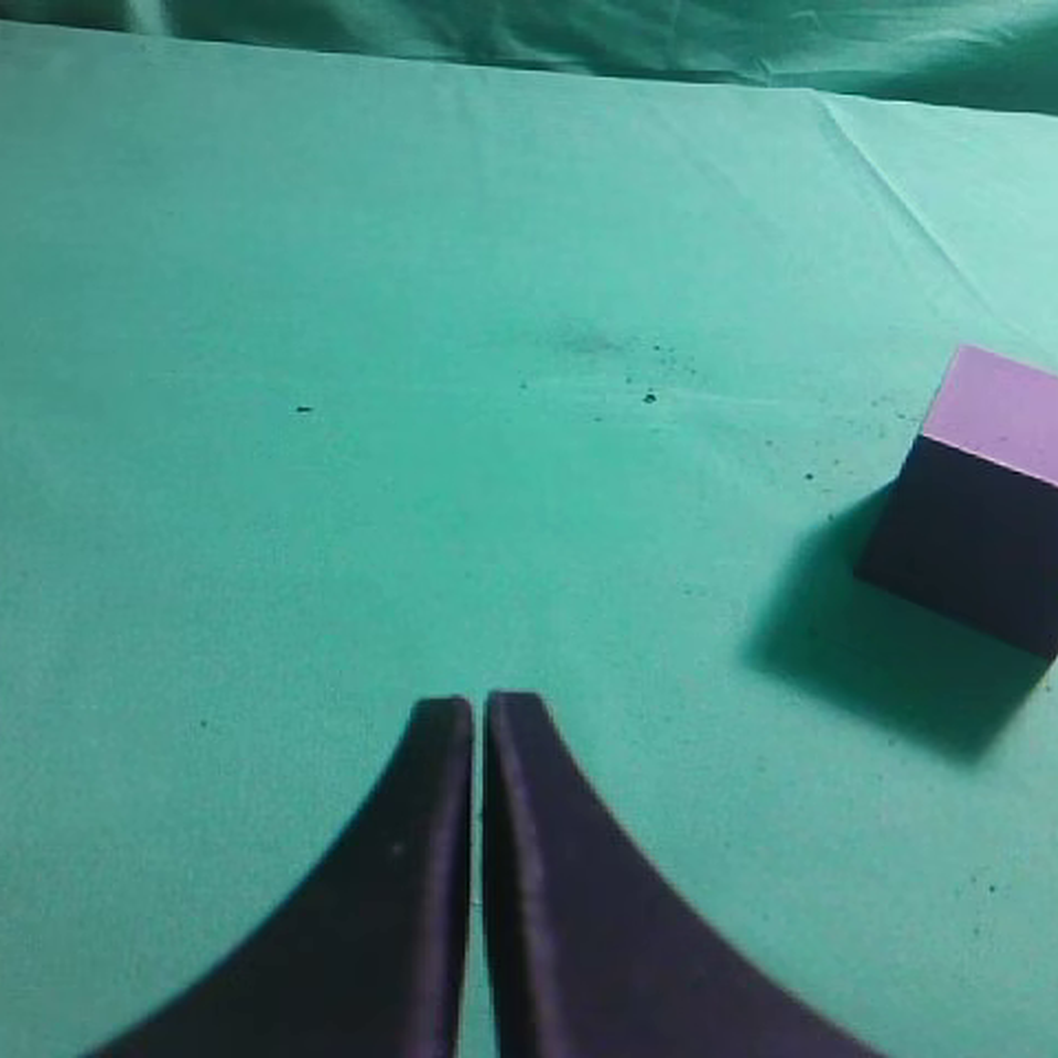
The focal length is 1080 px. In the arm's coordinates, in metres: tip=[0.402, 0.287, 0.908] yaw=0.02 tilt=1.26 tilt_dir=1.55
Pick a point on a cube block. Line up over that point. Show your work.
Cube block: at (1017, 497)
Going straight down, the gripper lands: below the picture
Error right in the picture: about 0.160 m
Error up in the picture: about 0.165 m
Picture right, in the arm's axes = (cos(yaw), sin(yaw)) = (cos(0.02), sin(0.02)) = (1.000, 0.020)
Picture up, in the arm's axes = (-sin(yaw), cos(yaw)) = (-0.020, 1.000)
Move = error right * picture right + error up * picture up = 0.160 * (1.000, 0.020) + 0.165 * (-0.020, 1.000) = (0.157, 0.168) m
Goal = tip + move = (0.402, 0.287) + (0.157, 0.168) = (0.559, 0.455) m
Distance to move = sqrt(0.157^2 + 0.168^2) = 0.230 m
Lined up before the move (within 0.02 m)? 0.230 >= 0.02, so no
